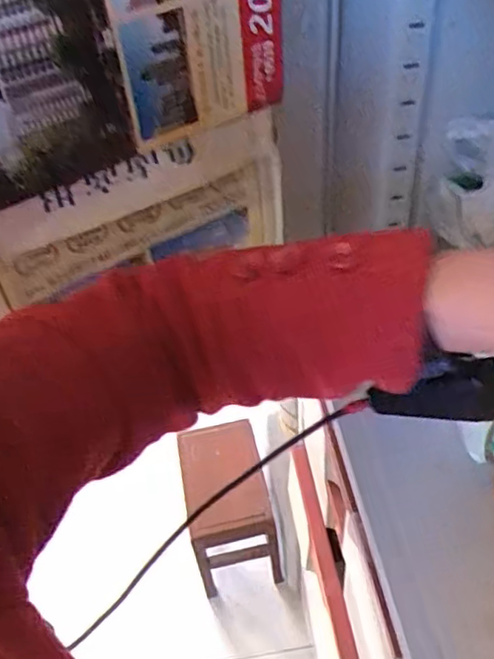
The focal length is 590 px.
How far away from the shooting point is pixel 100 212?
445 millimetres

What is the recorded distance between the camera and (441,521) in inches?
19.90

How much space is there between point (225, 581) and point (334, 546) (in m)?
0.752

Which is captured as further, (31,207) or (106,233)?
(106,233)

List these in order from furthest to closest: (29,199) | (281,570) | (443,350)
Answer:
(281,570), (29,199), (443,350)

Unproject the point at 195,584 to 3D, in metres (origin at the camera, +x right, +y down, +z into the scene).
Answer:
(-0.129, 0.639, 1.457)

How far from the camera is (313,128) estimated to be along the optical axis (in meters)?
0.525

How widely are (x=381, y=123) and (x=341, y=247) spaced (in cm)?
33.1

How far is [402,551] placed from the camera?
502 mm

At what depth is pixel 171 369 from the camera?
324 millimetres

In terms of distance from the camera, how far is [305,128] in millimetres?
521

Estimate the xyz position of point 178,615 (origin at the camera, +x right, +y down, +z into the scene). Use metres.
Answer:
(-0.167, 0.697, 1.415)

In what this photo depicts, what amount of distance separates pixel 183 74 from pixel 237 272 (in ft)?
0.631

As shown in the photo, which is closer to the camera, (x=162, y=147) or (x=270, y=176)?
(x=162, y=147)

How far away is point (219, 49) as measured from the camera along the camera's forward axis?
428 millimetres

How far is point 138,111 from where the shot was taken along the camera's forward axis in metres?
0.420

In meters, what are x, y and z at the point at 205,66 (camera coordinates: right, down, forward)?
(-0.030, -0.189, 0.429)

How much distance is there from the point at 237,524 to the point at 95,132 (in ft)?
3.370

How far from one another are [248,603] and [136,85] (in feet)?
4.326

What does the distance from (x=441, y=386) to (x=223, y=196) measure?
0.272 m

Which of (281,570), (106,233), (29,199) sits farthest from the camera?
(281,570)

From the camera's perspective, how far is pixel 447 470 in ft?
1.681

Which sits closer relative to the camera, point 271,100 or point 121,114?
point 121,114
